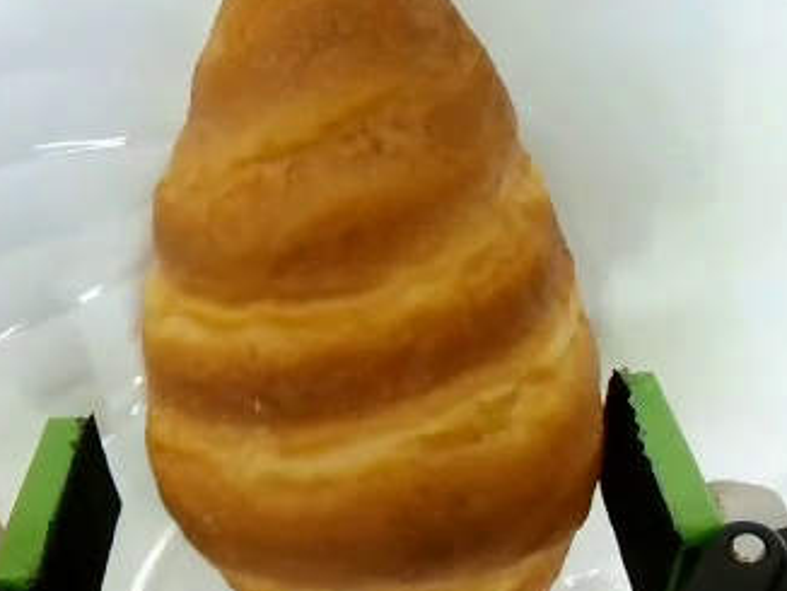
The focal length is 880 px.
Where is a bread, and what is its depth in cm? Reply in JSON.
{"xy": [358, 309], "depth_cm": 10.6}
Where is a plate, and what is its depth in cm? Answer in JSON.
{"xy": [766, 68], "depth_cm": 12.5}
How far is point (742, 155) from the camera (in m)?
0.132
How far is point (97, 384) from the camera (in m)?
0.147
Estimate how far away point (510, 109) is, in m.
0.117
